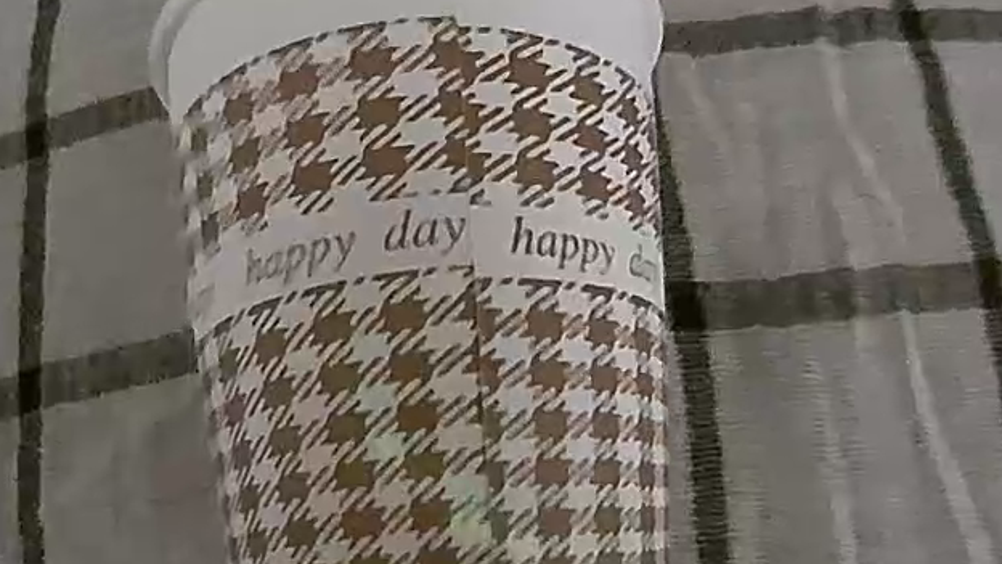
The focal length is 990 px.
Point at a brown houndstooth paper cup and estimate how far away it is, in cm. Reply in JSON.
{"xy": [408, 98], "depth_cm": 9.4}
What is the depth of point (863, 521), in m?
0.149
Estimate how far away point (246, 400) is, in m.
0.101
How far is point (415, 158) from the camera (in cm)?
9.4
